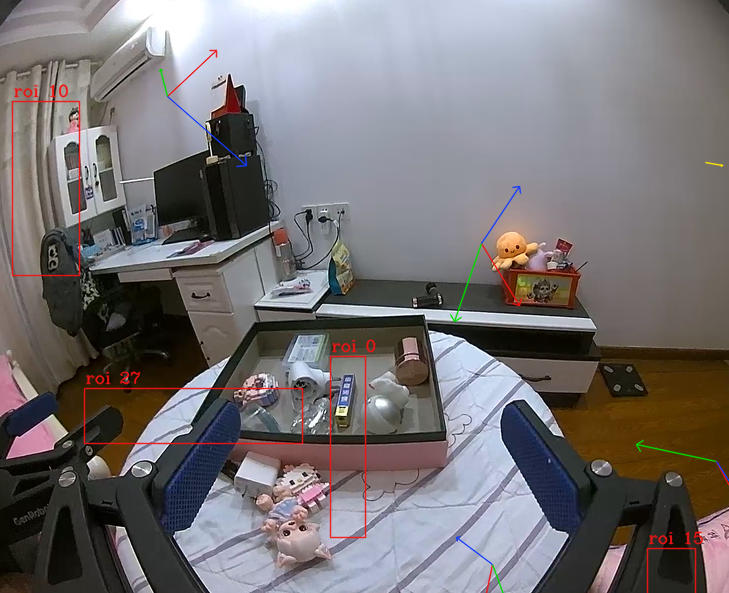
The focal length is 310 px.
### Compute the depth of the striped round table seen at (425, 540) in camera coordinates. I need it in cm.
21.2

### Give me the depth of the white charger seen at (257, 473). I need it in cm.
26.4

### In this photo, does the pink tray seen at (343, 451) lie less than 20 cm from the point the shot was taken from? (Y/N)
N

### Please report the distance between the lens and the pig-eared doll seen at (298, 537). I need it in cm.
20.0

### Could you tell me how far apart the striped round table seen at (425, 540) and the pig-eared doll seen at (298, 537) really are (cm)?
11.3

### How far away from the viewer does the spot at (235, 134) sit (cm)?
118.9

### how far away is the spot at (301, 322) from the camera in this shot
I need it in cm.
49.3

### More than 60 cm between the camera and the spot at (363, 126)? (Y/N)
Y

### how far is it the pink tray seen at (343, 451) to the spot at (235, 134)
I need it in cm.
138.6

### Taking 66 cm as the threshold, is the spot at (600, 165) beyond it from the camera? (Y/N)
Y

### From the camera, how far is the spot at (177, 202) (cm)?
151.0

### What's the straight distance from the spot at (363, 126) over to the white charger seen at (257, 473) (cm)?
138.6

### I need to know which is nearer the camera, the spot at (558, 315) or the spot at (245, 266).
spot at (558, 315)

